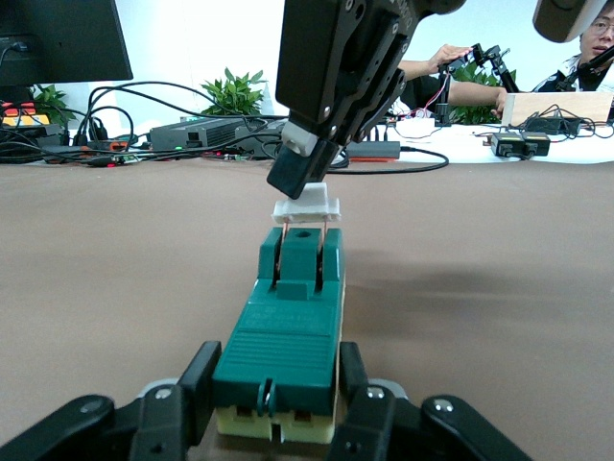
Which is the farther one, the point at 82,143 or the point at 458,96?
the point at 458,96

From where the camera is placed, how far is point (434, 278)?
25.4 centimetres

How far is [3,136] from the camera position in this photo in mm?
796

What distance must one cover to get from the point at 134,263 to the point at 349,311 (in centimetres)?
17.6

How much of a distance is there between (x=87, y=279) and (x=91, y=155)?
54.7 centimetres

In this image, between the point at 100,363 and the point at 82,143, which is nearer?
the point at 100,363

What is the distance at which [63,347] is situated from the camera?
19.5cm

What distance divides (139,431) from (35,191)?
548 mm

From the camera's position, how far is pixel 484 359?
0.583ft

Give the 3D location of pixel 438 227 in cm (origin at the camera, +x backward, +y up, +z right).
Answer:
(-34.0, 0.7, 11.8)

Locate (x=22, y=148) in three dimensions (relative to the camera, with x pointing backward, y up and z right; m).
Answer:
(-0.764, 0.179, -0.596)

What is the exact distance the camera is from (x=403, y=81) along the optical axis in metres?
0.243

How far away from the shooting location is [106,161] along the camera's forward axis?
657 mm

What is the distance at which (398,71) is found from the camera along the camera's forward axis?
239 millimetres

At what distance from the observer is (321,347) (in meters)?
0.144

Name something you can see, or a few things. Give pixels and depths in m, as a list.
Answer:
- green housing [289, 327]: 0.154 m
- lever [304, 206]: 0.218 m

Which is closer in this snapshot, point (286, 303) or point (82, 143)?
point (286, 303)

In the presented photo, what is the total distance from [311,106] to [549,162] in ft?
1.828
